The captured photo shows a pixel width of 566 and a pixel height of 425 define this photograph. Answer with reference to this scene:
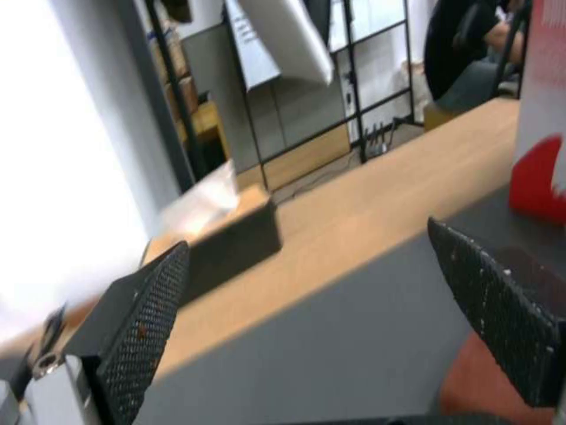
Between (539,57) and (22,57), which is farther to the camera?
(22,57)

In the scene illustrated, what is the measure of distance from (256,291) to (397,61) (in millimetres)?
2471

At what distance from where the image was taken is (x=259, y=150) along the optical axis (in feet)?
8.707

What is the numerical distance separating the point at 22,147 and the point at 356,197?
2.137 feet

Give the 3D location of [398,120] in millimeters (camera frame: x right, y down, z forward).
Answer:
(1066, -647, 2645)

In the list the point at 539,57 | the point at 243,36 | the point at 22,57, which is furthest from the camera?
the point at 243,36

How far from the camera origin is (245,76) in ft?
7.514

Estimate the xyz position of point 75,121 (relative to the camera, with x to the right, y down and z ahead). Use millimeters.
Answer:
(-383, -129, 526)

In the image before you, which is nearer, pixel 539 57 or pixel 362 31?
pixel 539 57

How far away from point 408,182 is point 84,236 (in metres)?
0.679

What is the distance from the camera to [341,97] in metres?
2.599

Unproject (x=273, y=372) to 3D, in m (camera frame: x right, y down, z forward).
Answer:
(-0.013, 0.157, 0.382)

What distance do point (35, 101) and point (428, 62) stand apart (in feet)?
5.350

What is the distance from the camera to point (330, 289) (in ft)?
1.514

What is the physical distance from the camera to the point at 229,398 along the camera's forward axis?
1.224 ft

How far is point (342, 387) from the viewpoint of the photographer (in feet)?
1.117

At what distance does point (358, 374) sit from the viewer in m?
0.346

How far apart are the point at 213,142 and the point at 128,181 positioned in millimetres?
1503

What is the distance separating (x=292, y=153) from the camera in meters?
2.710

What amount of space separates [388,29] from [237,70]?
1215 millimetres

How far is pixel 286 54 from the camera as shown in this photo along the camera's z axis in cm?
73.1

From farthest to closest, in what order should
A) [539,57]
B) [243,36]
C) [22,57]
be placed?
[243,36] > [22,57] > [539,57]

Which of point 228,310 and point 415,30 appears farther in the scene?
point 415,30
